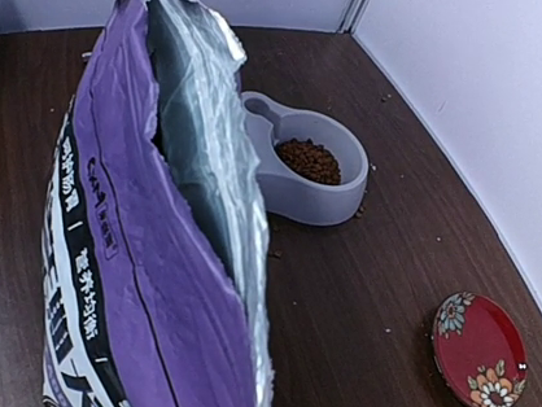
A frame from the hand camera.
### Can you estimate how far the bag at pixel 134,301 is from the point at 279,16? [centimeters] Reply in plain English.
Between the point at 279,16 and the bag at pixel 134,301, the distance is 84.3 centimeters.

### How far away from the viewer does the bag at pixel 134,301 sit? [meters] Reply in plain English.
Measured from the camera, the bag at pixel 134,301 is 0.122 meters away.

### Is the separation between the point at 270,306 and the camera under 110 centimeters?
Yes.

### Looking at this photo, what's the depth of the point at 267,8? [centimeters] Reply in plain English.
The point at 267,8 sits 82.6 centimeters from the camera.

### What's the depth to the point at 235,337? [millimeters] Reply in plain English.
Measured from the camera, the point at 235,337 is 89 millimeters away.

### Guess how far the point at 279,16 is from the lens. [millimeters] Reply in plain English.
Seen from the camera, the point at 279,16 lies at a depth of 854 millimeters.

